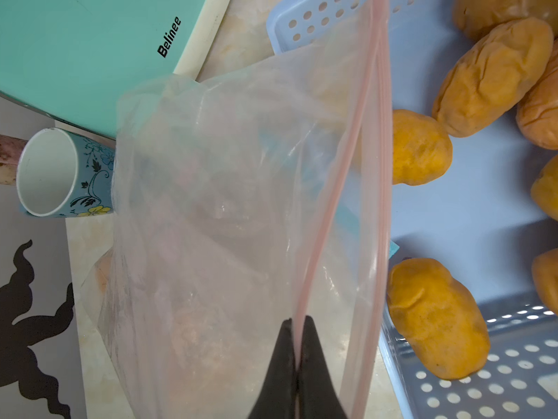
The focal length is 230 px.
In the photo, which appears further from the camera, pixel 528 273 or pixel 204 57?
pixel 204 57

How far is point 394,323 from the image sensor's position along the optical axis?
19.8cm

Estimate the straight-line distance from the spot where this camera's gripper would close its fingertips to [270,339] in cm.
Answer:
14.6

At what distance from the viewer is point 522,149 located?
20.4 centimetres

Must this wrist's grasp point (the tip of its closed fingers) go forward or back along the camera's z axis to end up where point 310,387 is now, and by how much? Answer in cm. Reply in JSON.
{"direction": "back", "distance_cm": 3.2}

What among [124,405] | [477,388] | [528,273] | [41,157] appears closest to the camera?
[477,388]

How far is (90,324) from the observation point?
34.5cm

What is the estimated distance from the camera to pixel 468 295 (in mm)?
177

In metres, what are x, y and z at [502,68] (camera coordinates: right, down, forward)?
(0.169, -0.099, 0.162)

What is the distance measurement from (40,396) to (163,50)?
463 millimetres

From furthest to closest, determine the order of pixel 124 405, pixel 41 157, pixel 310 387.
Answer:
pixel 124 405 > pixel 41 157 > pixel 310 387

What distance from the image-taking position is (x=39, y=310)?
14.76 inches

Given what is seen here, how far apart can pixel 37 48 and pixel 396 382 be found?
35.1 centimetres

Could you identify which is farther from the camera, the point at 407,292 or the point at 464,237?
the point at 464,237

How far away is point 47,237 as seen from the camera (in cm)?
40.4

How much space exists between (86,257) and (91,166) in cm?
18.2

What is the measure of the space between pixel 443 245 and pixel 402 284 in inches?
2.70

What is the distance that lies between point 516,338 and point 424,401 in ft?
0.334

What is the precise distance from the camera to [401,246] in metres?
0.231

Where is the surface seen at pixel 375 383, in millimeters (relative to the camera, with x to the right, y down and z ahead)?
(97, 163, 234)

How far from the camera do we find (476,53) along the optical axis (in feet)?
0.566

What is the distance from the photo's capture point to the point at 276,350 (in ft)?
0.256

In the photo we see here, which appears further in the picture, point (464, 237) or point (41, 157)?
point (41, 157)

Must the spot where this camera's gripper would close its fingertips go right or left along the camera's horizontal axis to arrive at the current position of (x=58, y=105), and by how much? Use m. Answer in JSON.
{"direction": "left", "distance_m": 0.203}

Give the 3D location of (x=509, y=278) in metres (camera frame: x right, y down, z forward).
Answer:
(0.213, 0.059, 0.204)

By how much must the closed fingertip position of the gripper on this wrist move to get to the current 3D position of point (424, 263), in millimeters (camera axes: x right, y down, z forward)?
(118, -4, 97)

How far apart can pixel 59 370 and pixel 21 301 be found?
11.2 centimetres
